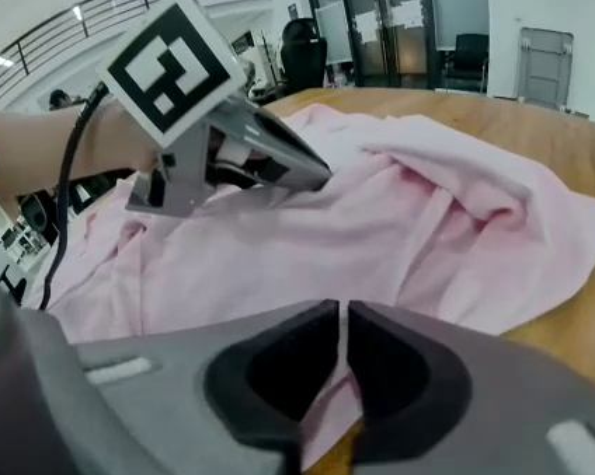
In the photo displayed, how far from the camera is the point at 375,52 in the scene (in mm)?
2784

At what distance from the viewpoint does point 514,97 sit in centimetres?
140.2

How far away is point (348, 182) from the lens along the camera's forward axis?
0.193 m

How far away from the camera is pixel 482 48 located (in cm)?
136.2

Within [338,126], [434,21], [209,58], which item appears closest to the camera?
[209,58]

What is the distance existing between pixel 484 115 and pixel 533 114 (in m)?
0.111

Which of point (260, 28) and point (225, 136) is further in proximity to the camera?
point (260, 28)

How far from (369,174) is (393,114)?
0.222m

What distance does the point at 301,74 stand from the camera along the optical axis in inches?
46.50

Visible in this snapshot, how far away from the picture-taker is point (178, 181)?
0.497ft

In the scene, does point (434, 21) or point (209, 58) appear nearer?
point (209, 58)

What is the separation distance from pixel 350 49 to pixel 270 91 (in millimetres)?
3392

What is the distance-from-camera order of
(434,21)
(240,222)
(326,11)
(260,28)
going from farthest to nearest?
(260,28)
(326,11)
(434,21)
(240,222)

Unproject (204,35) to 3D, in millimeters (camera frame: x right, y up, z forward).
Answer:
(-55, 100, 79)

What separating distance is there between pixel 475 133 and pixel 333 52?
504.8 cm

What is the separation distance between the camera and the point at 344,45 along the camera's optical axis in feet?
10.265

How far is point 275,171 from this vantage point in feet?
0.543

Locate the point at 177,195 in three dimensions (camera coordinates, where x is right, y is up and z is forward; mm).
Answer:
(-100, 31, 167)

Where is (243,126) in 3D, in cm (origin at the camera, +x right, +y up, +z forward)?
(-4.1, 7.6, 13.8)

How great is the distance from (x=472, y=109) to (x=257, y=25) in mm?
6546

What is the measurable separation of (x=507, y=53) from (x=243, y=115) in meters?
3.373

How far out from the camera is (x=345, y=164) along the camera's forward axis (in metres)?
0.227
